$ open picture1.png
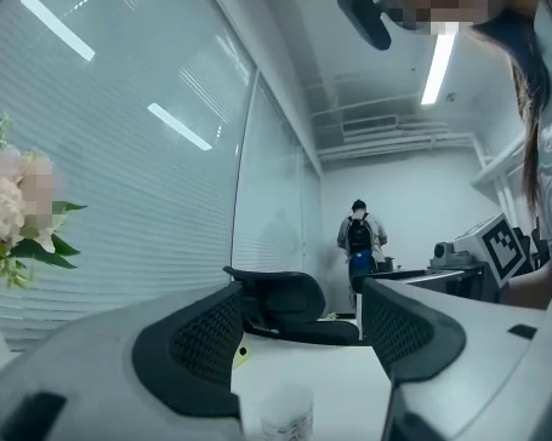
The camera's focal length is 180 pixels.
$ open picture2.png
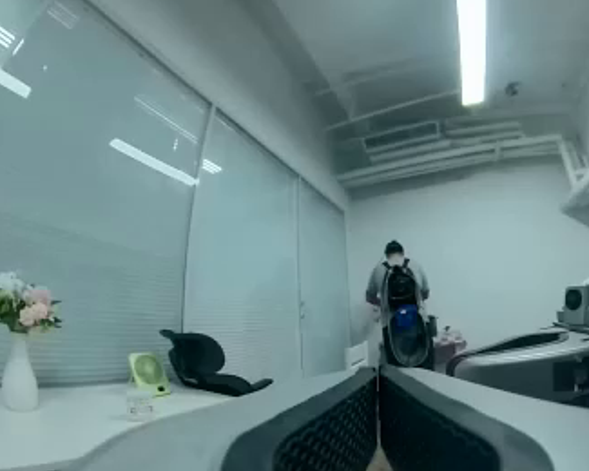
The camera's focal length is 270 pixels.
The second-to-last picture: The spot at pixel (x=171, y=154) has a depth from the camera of 0.6 metres.
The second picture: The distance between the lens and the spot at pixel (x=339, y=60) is 2.4 metres.
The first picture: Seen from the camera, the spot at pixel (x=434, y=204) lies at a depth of 2.2 metres.
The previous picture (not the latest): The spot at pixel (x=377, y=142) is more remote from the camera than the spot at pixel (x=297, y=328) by 1.9 metres.
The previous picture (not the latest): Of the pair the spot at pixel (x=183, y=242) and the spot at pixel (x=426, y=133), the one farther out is the spot at pixel (x=426, y=133).
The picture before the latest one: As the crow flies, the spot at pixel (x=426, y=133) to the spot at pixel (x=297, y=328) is 3.2 metres.
